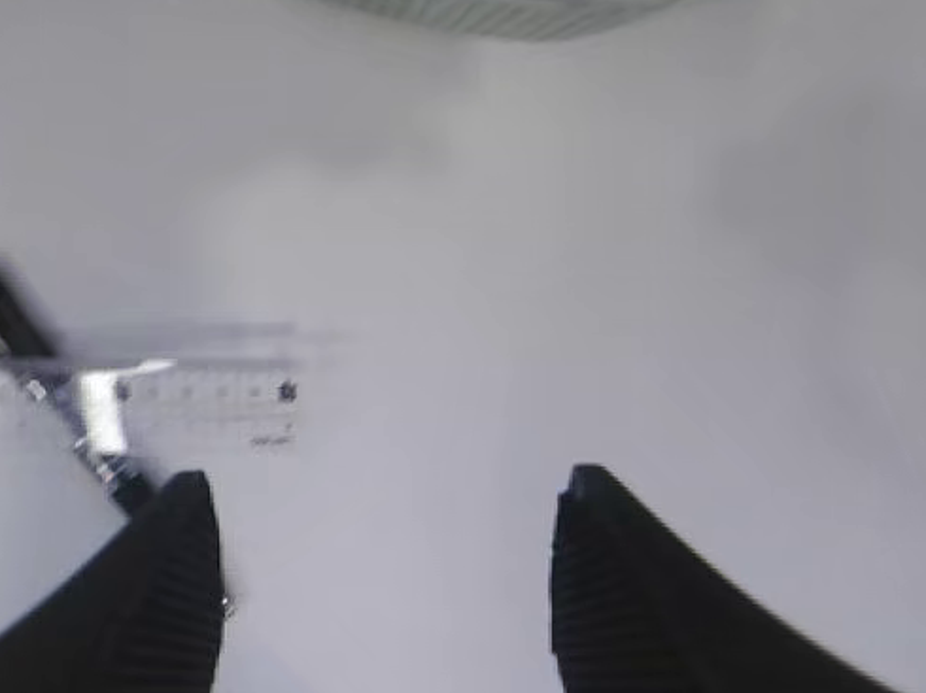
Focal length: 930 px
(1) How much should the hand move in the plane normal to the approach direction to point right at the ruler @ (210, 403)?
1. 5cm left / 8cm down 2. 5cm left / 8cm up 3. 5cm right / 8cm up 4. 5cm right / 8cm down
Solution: 1
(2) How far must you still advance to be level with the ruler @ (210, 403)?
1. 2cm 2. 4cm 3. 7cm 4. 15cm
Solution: 4
